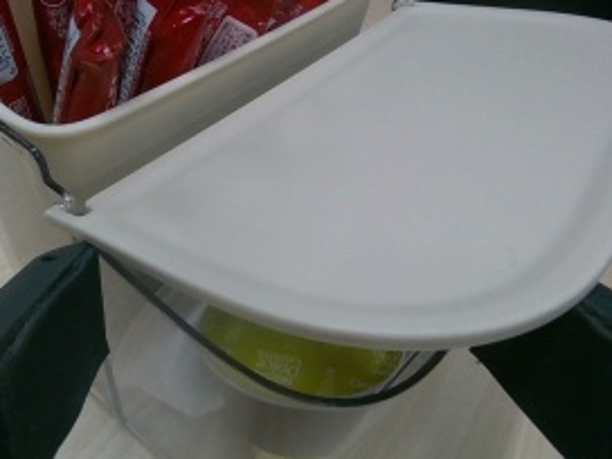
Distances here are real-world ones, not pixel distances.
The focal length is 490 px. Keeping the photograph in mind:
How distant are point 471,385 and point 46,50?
0.220 m

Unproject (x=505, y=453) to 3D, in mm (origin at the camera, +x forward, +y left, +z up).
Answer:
(217, -83, -95)

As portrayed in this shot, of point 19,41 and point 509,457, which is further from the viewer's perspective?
point 509,457

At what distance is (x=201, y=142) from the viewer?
0.109m

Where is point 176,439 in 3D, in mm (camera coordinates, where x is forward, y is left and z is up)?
(182, 50, -81)

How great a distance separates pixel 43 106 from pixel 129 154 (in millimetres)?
63

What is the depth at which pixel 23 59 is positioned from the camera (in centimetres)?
13.1

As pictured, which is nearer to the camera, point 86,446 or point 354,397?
point 354,397

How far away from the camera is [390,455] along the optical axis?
8.02 inches

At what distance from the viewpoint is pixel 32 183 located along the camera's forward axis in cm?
9.5

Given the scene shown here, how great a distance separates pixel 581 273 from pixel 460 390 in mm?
173

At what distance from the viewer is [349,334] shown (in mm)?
68

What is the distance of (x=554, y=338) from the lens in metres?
0.076

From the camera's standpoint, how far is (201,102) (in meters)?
0.116

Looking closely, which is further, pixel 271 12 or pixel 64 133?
pixel 271 12

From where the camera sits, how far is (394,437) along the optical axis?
210 millimetres

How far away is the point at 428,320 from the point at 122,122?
0.073m

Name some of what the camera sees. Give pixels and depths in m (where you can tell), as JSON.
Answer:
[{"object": "overhanging cream lid", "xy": [424, 181]}, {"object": "clear wall something yellow-green", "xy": [291, 361]}, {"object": "two-part container", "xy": [133, 124], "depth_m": 0.103}]
